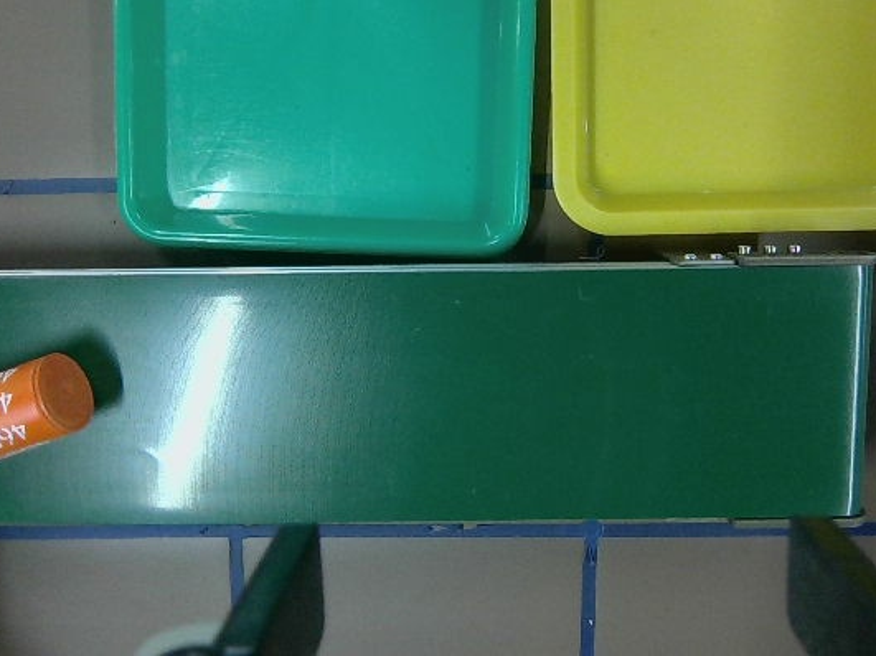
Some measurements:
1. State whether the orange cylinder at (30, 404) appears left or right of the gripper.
Should be left.
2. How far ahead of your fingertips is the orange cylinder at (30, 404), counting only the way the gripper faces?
Still 249 millimetres.
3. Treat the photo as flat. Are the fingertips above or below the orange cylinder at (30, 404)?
The fingertips appear below the orange cylinder at (30, 404) in the photo.
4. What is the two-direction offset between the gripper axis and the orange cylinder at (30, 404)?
You'd move 263 millimetres to the left and 48 millimetres down.
